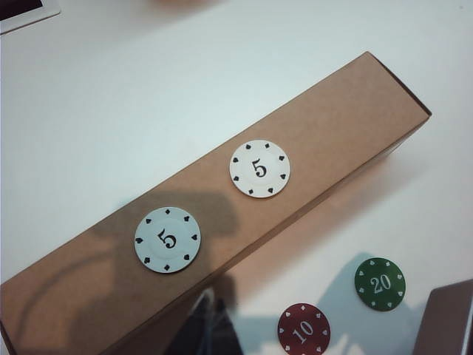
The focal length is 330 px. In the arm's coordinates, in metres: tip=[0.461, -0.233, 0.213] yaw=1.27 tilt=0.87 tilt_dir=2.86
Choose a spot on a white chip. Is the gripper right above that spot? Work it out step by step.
White chip: pixel (168, 233)
Where the gripper would land: (233, 309)
Error right in the image: about -0.037 m
Error up in the image: about 0.041 m
Image right, in the arm's axes = (cos(yaw), sin(yaw)) = (cos(1.27), sin(1.27)) = (0.296, 0.955)
Image up, in the arm's axes = (-sin(yaw), cos(yaw)) = (-0.955, 0.296)
Move = error right * image right + error up * image up = -0.037 * (0.296, 0.955) + 0.041 * (-0.955, 0.296) = (-0.050, -0.023) m
Target = tip + move = (0.461, -0.233) + (-0.050, -0.023) = (0.411, -0.256) m
Length of the move = sqrt((-0.050)^2 + (-0.023)^2) = 0.055 m
Lined up (within 0.02 m)? 0.055 >= 0.02, so no
